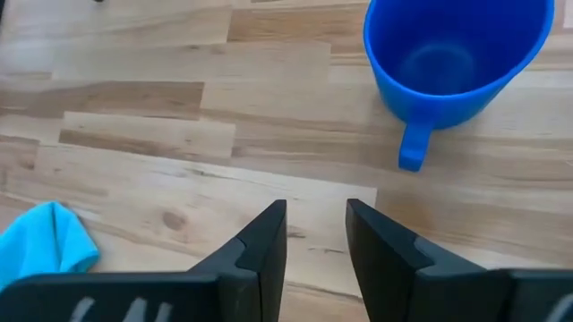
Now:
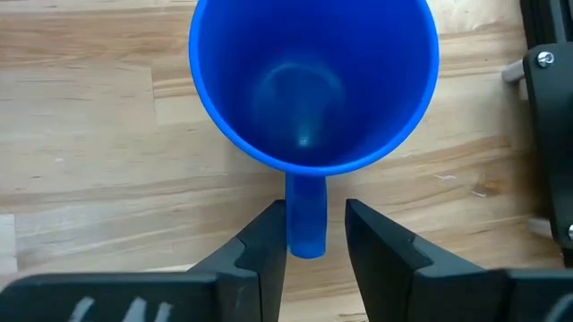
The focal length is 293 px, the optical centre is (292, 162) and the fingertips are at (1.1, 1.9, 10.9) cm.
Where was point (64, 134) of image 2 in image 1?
[269, 82]
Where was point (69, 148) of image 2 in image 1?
[269, 91]
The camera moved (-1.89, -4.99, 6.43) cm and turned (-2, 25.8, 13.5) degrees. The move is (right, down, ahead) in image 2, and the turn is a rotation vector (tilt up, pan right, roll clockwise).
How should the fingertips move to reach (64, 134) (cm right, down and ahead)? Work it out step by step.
In image 1: (269, 82)
Lens distortion: small
Without the rotation = (269, 82) rotated by (2, -25.8, -13.5) degrees = (96, 83)
Parallax in y = 83 - 134 = -51 px
Pixels from centre = 83 - 162 = -79 px
Depth = (focal length * move down - pixels from centre * move ahead) / parallax = (293 * (-4.99) - (-79) * 6.43) / (-51) = (-1462.07 - (-507.97)) / (-51) = -954.1 / (-51) = 18.7 cm
Right of the camera ~ -14.8 cm
Down from the camera ~ -1.8 cm
Offset = (right, down, depth) - fingertips = (-14.8, -1.8, 18.7) - (1.1, 1.9, 10.9) = (-15.9, -3.7, 7.8) cm
Between the fingers? no
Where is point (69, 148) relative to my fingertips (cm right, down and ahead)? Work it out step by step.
In image 1: (269, 91)
Lens distortion: small
Without the rotation = (269, 91) rotated by (2, -25.8, -13.5) degrees = (99, 93)
Parallax in y = 93 - 148 = -55 px
Pixels from centre = 93 - 162 = -69 px
Depth = (focal length * move down - pixels from centre * move ahead) / parallax = (293 * (-4.99) - (-69) * 6.43) / (-55) = (-1462.07 - (-443.67)) / (-55) = -1018.4 / (-55) = 18.5 cm
Right of the camera ~ -14.3 cm
Down from the camera ~ -0.9 cm
Offset = (right, down, depth) - fingertips = (-14.3, -0.9, 18.5) - (1.1, 1.9, 10.9) = (-15.4, -2.8, 7.6) cm
Between the fingers? no
